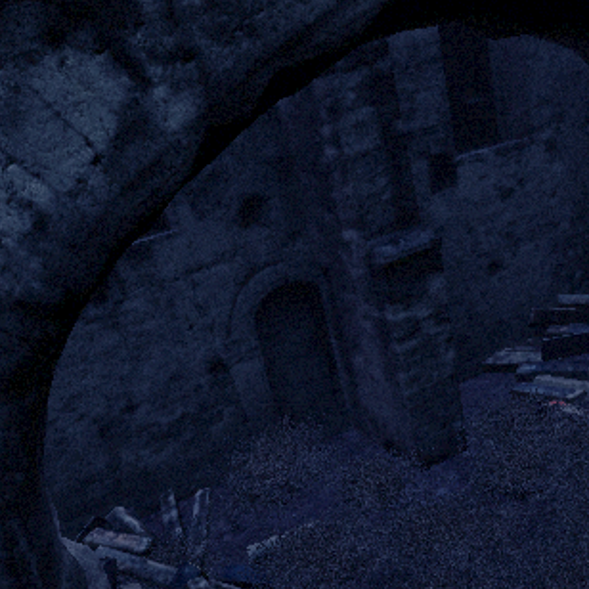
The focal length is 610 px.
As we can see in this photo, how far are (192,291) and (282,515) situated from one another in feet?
8.13

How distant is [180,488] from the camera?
656 cm

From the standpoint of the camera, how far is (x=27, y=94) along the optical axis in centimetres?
198

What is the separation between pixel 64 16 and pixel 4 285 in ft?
2.69

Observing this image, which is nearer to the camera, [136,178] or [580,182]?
[136,178]

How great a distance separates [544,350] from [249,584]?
184 inches

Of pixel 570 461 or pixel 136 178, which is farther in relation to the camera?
pixel 570 461

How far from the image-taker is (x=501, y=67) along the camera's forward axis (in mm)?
8106

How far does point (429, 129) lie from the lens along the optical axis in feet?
24.2

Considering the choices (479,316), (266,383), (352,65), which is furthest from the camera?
(479,316)

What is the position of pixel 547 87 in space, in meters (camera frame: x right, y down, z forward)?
(2.94, -2.30, 7.94)

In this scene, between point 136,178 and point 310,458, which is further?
point 310,458

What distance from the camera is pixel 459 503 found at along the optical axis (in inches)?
189

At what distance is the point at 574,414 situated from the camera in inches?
237

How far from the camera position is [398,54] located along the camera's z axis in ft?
23.4

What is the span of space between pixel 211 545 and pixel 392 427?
2291 millimetres

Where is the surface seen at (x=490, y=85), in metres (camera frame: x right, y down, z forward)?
(2.32, -2.37, 8.09)

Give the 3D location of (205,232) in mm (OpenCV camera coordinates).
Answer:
(-918, -566, 6452)

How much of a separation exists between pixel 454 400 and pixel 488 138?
3644 mm

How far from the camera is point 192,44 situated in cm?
213

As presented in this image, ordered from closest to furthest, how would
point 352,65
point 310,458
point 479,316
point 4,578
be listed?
point 4,578
point 352,65
point 310,458
point 479,316

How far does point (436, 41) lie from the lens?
729 centimetres

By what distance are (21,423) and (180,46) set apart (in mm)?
1377
